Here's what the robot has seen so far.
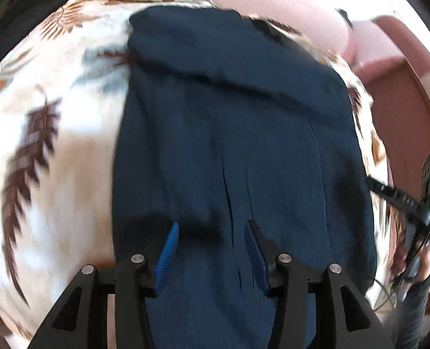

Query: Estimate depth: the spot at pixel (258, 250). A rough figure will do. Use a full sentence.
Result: The spot at pixel (258, 250) is at a depth of 81 mm.
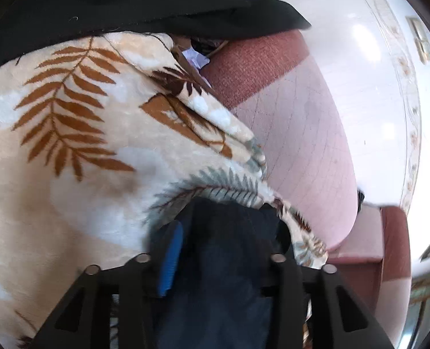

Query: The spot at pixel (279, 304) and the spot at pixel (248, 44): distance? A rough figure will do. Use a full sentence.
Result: The distance from the spot at pixel (279, 304) to the spot at pixel (248, 44) is 344 mm.
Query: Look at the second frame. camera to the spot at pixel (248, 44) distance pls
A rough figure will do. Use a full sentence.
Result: The scene depth at the spot at pixel (248, 44) is 245 mm.
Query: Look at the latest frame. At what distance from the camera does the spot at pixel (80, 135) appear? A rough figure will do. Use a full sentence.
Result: The image puts the spot at pixel (80, 135) at a depth of 119 mm.
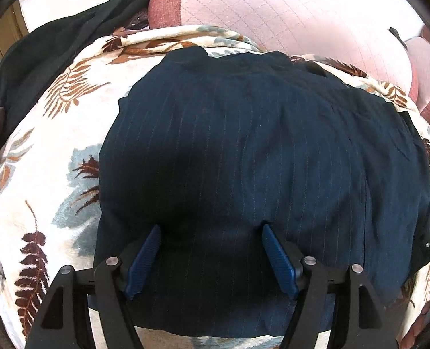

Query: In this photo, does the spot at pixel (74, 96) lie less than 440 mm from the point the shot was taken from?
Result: yes
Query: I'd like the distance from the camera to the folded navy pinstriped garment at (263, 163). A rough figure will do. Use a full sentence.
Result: The folded navy pinstriped garment at (263, 163) sits 111 mm from the camera.
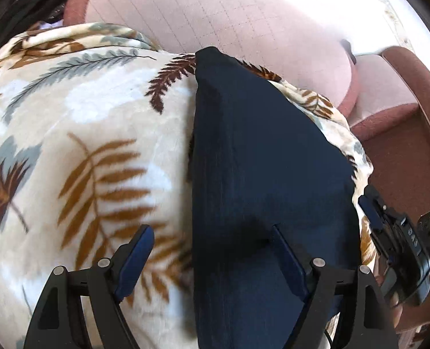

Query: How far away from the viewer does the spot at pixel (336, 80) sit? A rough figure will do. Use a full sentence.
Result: The camera is separated from the spot at pixel (336, 80) by 301 mm.
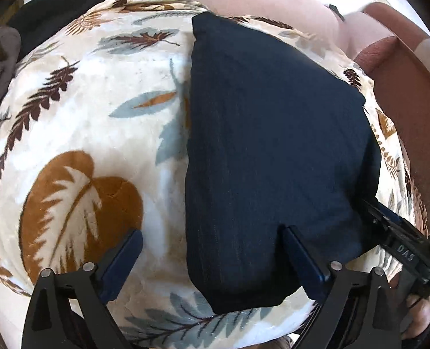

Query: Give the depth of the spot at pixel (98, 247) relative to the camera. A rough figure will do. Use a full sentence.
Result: From the viewpoint of this photo, the spot at pixel (98, 247) is 90 mm away.
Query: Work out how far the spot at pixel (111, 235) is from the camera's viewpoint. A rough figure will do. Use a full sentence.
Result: The range from the camera to the spot at pixel (111, 235) is 95 mm.
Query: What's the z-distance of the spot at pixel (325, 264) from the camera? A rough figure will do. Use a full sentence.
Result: Looking through the camera, the spot at pixel (325, 264) is about 73 mm away.
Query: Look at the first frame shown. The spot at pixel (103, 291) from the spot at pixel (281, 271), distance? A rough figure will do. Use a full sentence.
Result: The Euclidean distance from the spot at pixel (103, 291) to the spot at pixel (281, 271) measures 84 mm.
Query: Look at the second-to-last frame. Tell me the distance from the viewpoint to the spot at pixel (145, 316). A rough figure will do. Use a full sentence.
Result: The distance from the camera to the spot at pixel (145, 316) is 106 mm.
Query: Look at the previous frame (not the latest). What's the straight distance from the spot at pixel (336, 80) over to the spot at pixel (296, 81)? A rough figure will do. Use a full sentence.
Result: Taking depth into account, the spot at pixel (336, 80) and the spot at pixel (296, 81) are 124 mm apart.
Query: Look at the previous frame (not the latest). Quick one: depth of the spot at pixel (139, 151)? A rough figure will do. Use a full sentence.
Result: Looking through the camera, the spot at pixel (139, 151) is about 161 mm away.
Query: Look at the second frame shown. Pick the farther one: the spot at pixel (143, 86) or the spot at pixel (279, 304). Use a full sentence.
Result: Comparing the spot at pixel (143, 86) with the spot at pixel (279, 304), the object at greater depth is the spot at pixel (143, 86).
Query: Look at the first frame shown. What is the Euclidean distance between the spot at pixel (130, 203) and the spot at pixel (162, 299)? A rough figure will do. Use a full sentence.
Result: The spot at pixel (130, 203) and the spot at pixel (162, 299) are 94 mm apart.
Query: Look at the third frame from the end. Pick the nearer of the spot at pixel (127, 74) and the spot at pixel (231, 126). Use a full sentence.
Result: Of the spot at pixel (127, 74) and the spot at pixel (231, 126), the lower depth value goes to the spot at pixel (231, 126).
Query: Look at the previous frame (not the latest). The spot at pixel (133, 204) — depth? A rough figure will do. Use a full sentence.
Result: The spot at pixel (133, 204) has a depth from the camera of 143 mm.
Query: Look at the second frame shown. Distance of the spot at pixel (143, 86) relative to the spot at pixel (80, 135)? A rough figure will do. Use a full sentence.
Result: distance from the spot at pixel (80, 135) to the spot at pixel (143, 86) is roughly 88 mm
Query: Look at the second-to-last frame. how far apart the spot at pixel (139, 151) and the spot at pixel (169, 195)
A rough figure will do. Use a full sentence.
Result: Taking depth into account, the spot at pixel (139, 151) and the spot at pixel (169, 195) are 53 mm apart.
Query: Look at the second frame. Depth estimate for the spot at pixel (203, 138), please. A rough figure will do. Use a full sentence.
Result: The spot at pixel (203, 138) has a depth from the camera of 230 mm.
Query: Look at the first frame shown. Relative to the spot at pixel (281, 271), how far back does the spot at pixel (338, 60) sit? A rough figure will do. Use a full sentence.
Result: With the spot at pixel (281, 271) set to zero depth, the spot at pixel (338, 60) sits at 292 mm.
